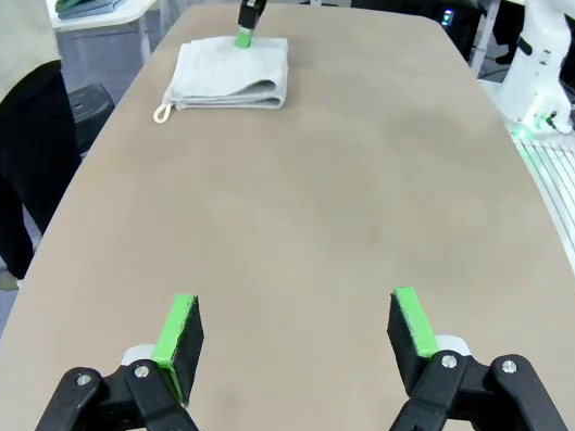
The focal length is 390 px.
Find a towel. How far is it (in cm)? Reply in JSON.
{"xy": [220, 74], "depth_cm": 56.4}
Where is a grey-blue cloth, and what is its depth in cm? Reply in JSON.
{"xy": [105, 3], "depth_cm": 82.1}
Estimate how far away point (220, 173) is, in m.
0.451
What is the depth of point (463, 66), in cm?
68.4
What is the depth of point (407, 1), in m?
1.715
